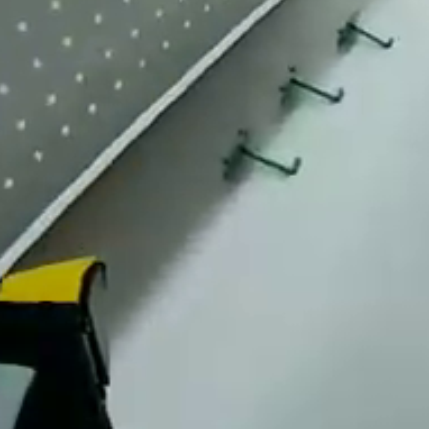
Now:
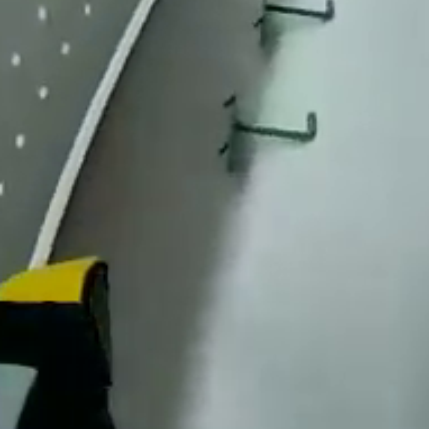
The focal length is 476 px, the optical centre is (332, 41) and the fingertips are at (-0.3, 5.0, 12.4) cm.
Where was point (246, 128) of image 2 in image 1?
[249, 153]
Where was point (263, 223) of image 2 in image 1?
[234, 228]
